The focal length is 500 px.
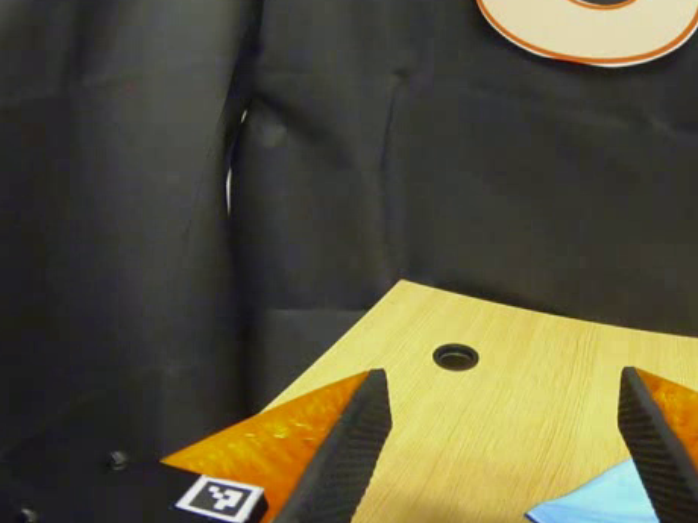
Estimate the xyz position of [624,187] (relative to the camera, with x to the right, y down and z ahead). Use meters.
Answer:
(0.311, -0.090, 0.482)

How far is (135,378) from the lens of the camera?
0.612 m

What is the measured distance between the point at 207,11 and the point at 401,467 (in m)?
0.578

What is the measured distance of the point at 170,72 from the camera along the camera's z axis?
49.2 cm

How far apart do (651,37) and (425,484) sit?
55.9cm

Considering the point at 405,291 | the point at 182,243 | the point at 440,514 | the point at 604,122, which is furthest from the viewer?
the point at 405,291

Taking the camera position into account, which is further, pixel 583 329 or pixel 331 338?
pixel 331 338

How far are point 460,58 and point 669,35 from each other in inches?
10.23

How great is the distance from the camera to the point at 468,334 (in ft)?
2.004

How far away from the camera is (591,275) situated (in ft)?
1.852

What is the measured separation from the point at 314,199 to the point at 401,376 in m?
0.305

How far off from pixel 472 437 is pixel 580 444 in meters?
0.108

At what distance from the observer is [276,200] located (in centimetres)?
68.4

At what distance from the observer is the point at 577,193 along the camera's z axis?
0.523m

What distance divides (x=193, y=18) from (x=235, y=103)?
0.446 ft

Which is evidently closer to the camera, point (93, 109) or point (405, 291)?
point (93, 109)

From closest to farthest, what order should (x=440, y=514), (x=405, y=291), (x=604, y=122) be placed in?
1. (x=440, y=514)
2. (x=604, y=122)
3. (x=405, y=291)

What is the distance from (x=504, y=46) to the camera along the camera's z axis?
0.496m

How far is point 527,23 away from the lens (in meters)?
0.460

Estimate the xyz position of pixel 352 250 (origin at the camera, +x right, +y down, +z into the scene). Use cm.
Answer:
(0.5, -1.8, 73.5)

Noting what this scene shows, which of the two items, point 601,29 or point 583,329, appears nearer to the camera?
point 601,29

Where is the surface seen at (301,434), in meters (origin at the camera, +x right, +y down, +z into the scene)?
(-0.016, 0.052, 0.123)

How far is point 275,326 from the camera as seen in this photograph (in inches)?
29.88
